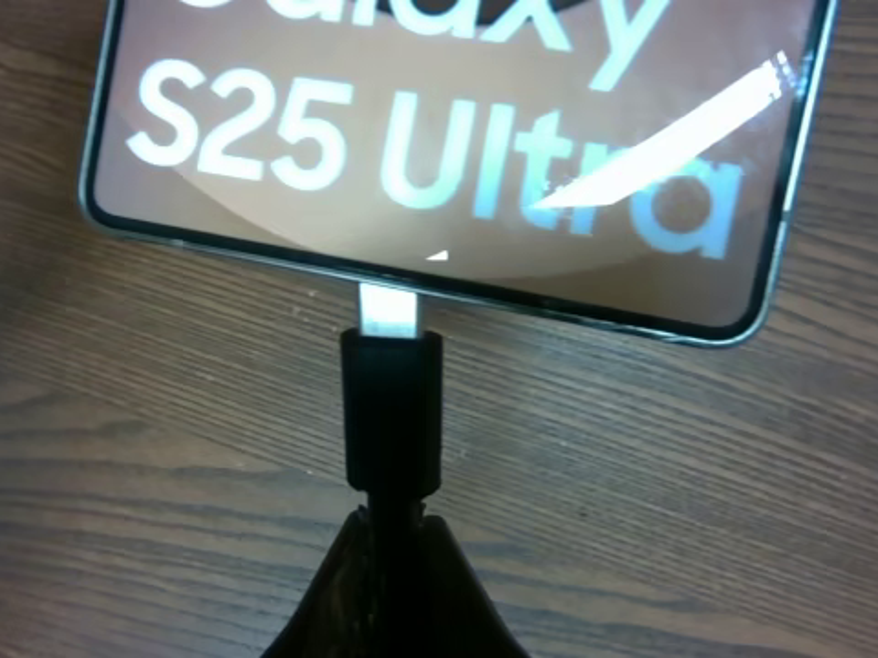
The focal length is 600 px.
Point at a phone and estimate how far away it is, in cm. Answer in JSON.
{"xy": [516, 154], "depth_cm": 6.0}
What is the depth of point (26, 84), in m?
0.307
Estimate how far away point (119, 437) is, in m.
0.279
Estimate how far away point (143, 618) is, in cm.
26.8
